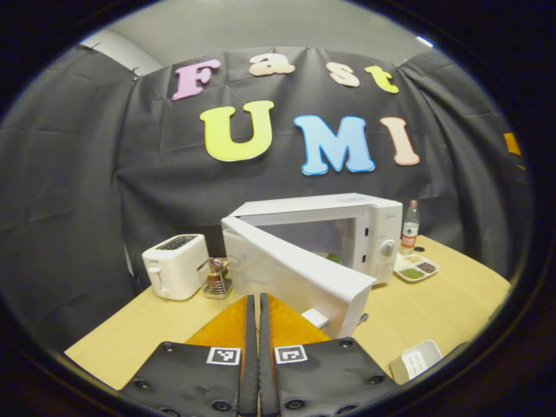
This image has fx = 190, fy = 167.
Determine whether pixel (235, 185) is positioned at a distance of less than 64 in from the camera.
(A) No
(B) Yes
(B)
Estimate depth: pixel (305, 121).
(A) 14.4 in
(B) 64.1 in
(C) 30.4 in
(C)
what is distance of pixel (361, 109) to the camera
(A) 30.7 in
(B) 18.8 in
(C) 11.5 in
(A)
At what distance from the camera does pixel (288, 124) appear?
(A) 30.5 in
(B) 15.6 in
(A)
